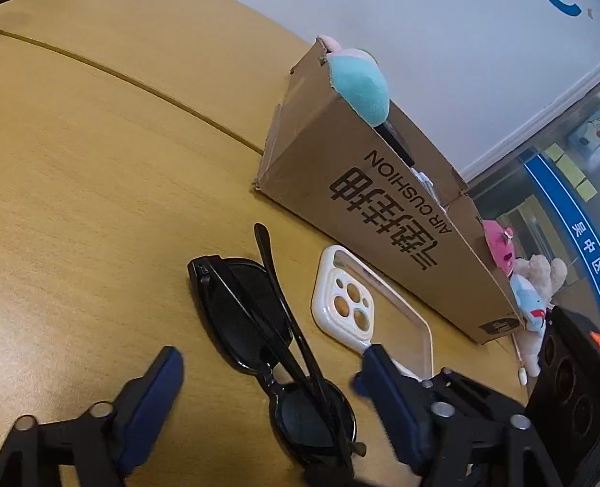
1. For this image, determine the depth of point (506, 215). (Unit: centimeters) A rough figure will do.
99
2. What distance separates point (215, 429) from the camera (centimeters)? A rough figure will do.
10
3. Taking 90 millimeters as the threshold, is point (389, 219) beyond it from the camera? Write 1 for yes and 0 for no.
1
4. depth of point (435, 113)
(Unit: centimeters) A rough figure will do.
93
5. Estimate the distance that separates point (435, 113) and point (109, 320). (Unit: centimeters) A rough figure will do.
114
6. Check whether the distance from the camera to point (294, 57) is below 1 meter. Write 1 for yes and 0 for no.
1
